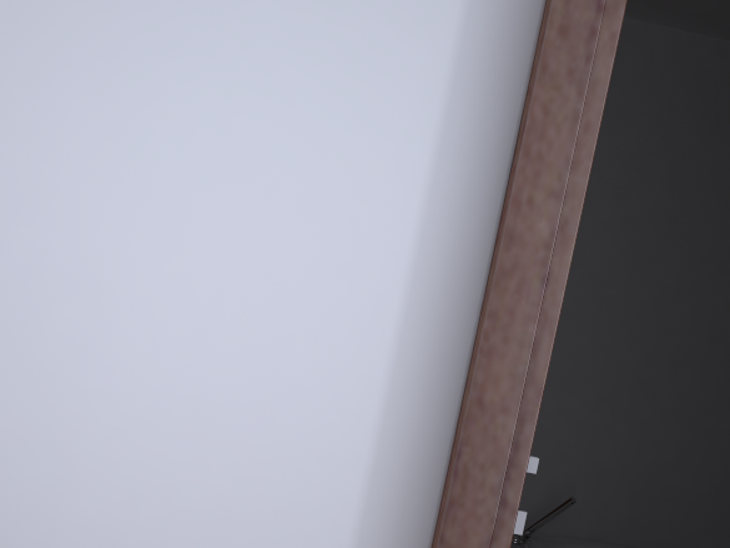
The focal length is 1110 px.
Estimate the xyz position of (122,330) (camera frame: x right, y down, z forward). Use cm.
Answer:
(-26, 6, 117)

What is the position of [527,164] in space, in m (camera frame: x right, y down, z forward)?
(0.17, -0.11, 1.19)

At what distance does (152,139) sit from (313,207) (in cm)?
19

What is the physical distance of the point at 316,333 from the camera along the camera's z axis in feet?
3.97

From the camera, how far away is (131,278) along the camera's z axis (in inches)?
46.2

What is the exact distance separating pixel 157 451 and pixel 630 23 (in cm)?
325

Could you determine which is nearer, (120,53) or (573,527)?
(120,53)

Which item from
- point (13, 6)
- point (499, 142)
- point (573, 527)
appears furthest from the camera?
point (573, 527)

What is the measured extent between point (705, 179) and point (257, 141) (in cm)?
320

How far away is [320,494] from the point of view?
1.22 metres

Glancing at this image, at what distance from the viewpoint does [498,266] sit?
46.7 inches

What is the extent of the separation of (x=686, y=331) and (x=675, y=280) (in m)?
0.19

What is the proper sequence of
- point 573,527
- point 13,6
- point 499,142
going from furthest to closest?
point 573,527, point 499,142, point 13,6

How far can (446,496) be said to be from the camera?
1192mm

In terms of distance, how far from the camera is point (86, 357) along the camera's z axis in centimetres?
117

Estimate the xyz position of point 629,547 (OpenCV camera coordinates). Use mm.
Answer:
(958, 996, 4097)

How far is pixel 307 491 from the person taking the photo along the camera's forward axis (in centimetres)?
121

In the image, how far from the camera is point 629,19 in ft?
13.2

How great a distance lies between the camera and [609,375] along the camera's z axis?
13.3 feet

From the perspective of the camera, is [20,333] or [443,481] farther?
[443,481]

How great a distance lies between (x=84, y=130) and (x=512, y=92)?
47 centimetres

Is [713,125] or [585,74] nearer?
[585,74]

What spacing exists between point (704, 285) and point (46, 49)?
3351 mm
